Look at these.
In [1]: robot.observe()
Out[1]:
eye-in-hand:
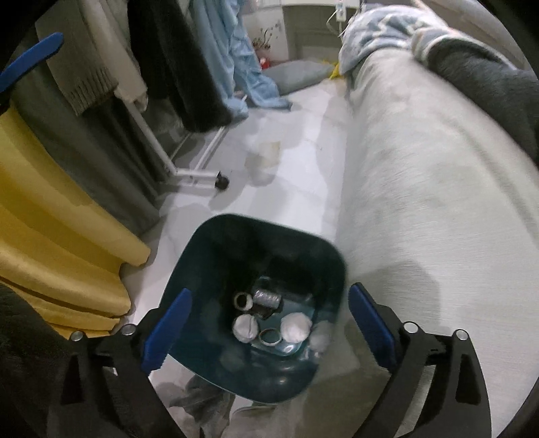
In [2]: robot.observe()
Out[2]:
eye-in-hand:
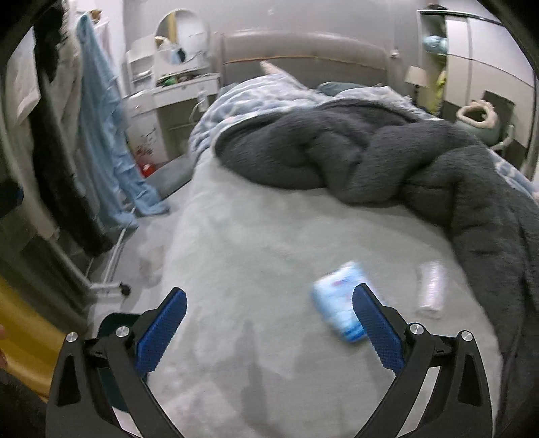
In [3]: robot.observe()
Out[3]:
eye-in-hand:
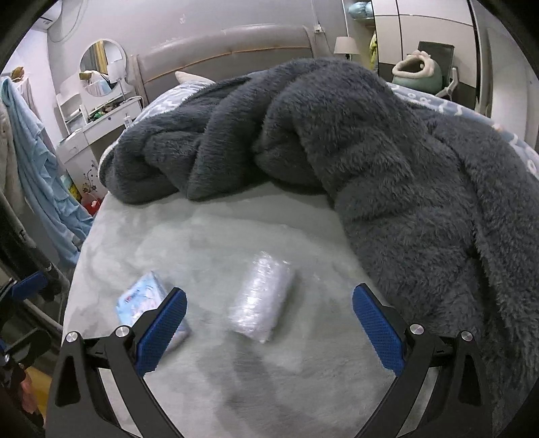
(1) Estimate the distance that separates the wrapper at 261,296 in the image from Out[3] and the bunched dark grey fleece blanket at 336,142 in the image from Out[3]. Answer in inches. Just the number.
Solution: 5.0
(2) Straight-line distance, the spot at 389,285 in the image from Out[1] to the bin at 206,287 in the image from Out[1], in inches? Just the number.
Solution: 11.9
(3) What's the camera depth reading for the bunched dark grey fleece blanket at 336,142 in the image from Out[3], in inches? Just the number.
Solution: 5.7
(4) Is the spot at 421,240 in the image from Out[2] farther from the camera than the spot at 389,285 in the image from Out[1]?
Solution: Yes
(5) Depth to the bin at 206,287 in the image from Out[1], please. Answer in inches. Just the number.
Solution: 13.5
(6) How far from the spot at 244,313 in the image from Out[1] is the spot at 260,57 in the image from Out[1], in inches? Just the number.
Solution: 59.0
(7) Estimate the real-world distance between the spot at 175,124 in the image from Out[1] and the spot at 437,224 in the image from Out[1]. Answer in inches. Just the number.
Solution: 28.4
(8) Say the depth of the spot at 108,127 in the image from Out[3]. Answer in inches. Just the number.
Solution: 39.1
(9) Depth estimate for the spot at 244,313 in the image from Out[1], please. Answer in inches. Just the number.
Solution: 18.5
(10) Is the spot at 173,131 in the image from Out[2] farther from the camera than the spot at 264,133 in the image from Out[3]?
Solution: Yes
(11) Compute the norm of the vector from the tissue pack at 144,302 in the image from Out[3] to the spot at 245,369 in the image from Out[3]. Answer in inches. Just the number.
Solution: 3.9
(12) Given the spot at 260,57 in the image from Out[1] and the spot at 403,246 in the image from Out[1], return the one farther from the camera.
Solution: spot at 260,57 in the image from Out[1]
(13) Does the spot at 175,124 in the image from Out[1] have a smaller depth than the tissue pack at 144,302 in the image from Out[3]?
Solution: No
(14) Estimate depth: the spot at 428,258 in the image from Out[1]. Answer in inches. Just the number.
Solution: 3.9
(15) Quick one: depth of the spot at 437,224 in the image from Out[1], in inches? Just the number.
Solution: 4.1
